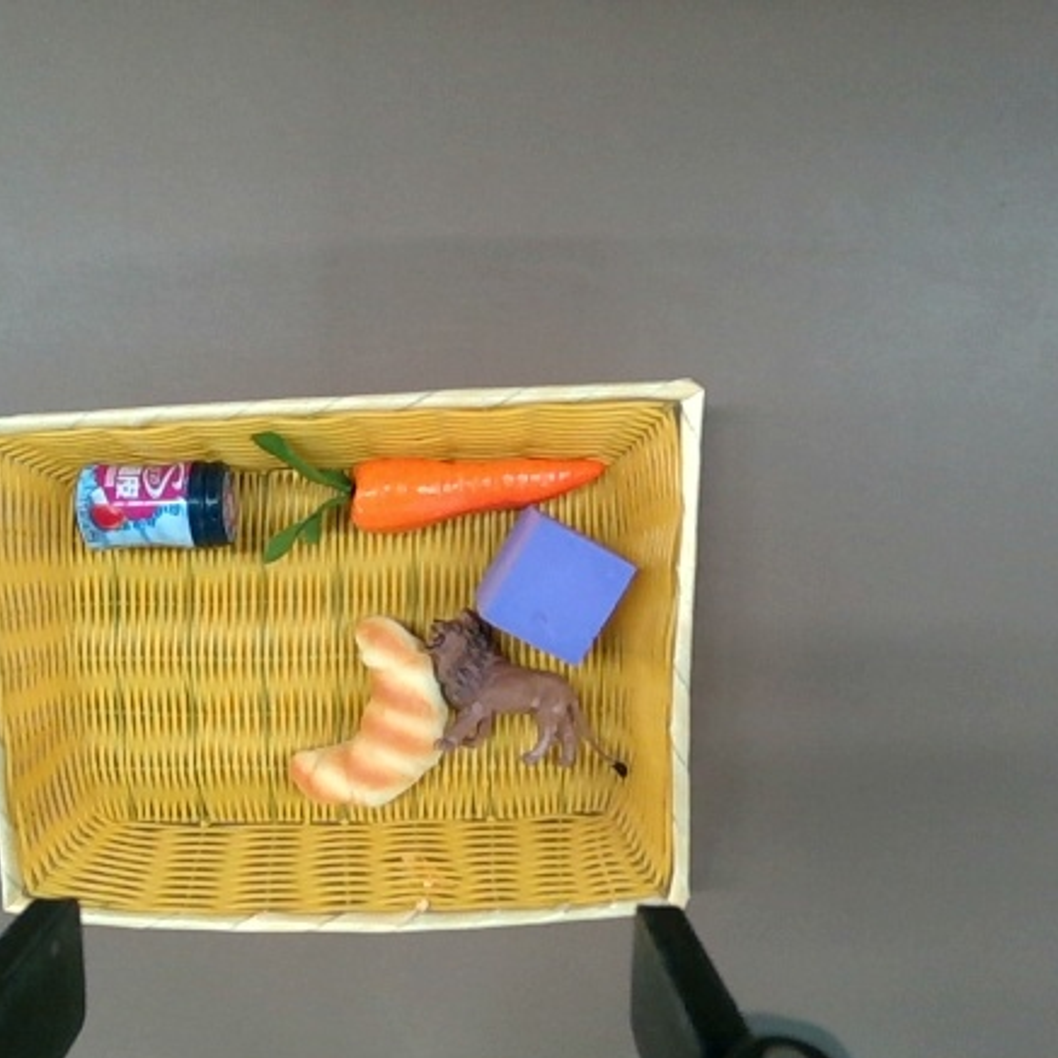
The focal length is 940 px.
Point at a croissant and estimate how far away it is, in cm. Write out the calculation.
Pixel: (388, 756)
Opposite edges: (344, 803), (421, 644)
Apparent size = sqrt((421 - 344)^2 + (803 - 644)^2) = 177 px
Physical size: about 10.3 cm
Depth = focal length * physical size / apparent size = 940 * 10.3 / 177 = 54.7 cm
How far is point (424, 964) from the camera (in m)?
0.588
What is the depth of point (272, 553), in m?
0.546
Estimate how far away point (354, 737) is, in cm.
54.8
